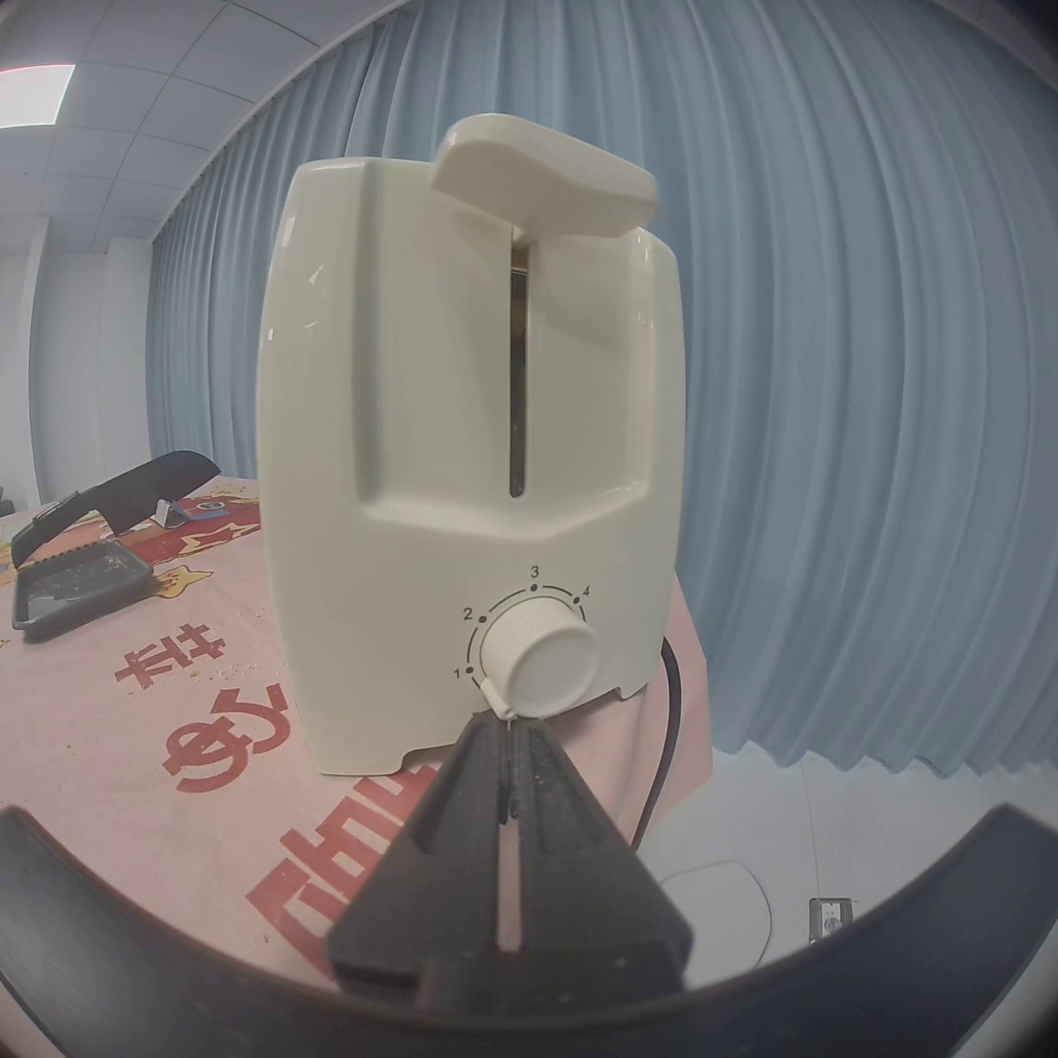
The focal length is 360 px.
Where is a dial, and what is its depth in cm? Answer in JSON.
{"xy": [537, 658], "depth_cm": 8.1}
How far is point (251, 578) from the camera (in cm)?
20.6
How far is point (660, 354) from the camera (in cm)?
9.5
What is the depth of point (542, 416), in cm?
8.6
